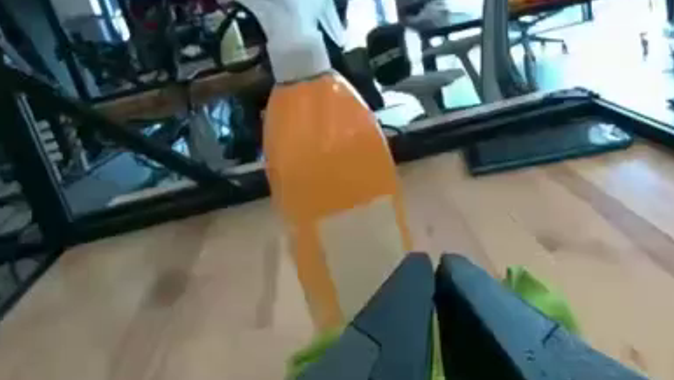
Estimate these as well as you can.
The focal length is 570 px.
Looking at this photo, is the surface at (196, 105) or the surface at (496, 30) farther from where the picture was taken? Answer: The surface at (196, 105)
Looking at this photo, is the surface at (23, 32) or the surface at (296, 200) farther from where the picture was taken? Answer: The surface at (23, 32)
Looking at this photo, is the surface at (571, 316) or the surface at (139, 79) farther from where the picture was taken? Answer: The surface at (139, 79)
